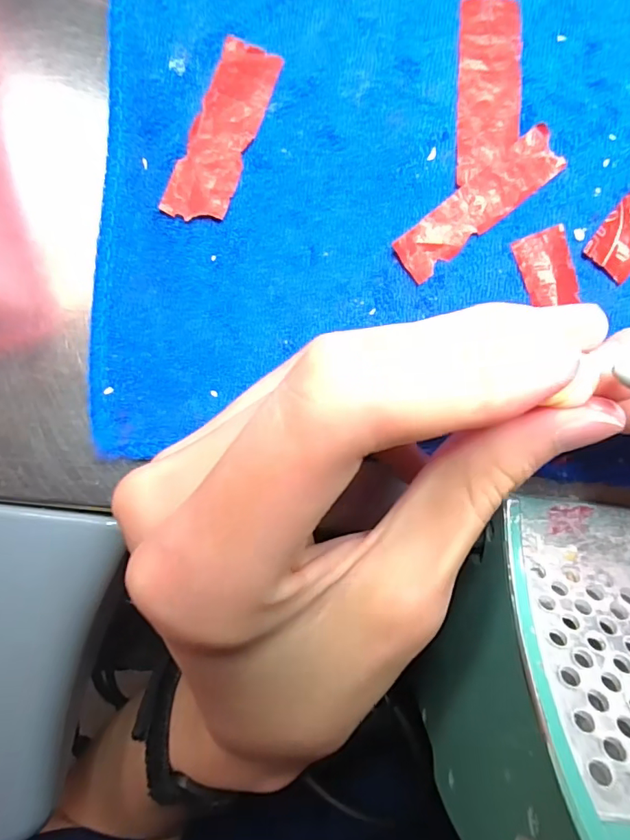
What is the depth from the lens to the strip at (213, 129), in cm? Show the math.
Edges: (258, 47), (188, 221)
Actual size across the view ~ 5.9 cm
Size in the image = sqrt((258 - 188)**2 + (221 - 47)**2) = 188 px
Focal length ~ 480 px
Depth = focal length * actual size / size in the image = 480 * 5.9 / 188 = 15.1 cm
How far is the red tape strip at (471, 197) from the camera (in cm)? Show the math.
Edges: (401, 266), (549, 146)
Actual size across the view ~ 6.0 cm
Size in the image = sqrt((549 - 401)**2 + (266 - 146)**2) = 191 px
Depth = focal length * actual size / size in the image = 480 * 6.0 / 191 = 15.1 cm
